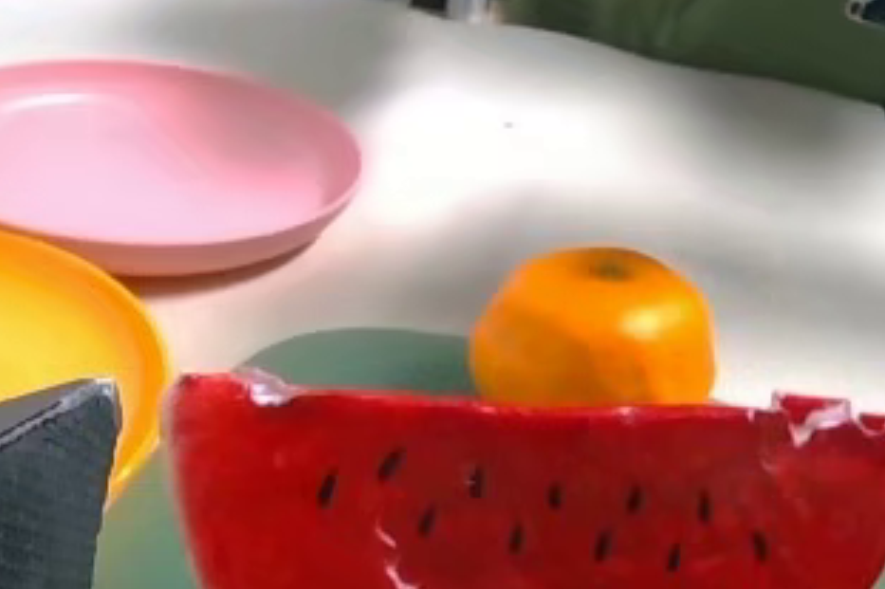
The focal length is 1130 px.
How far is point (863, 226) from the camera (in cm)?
55.6
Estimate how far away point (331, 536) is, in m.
0.221
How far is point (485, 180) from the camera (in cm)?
54.5
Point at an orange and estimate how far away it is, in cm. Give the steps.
Pixel: (587, 328)
Opposite edges: (476, 327), (712, 327)
Size in pixels = 712 - 476 = 236 px
True size ~ 7.0 cm
Distance = focal length * true size / size in pixels = 1130 * 7.0 / 236 = 33.5 cm
